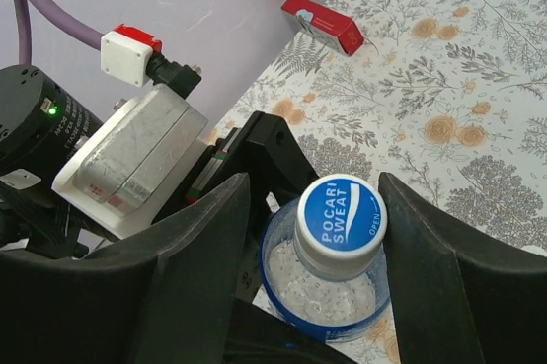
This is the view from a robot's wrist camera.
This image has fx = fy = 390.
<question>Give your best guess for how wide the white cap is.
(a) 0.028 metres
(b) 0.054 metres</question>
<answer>a</answer>
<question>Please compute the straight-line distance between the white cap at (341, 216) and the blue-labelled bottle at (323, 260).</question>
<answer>0.015 metres.</answer>
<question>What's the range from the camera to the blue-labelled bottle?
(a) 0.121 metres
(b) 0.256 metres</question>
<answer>a</answer>
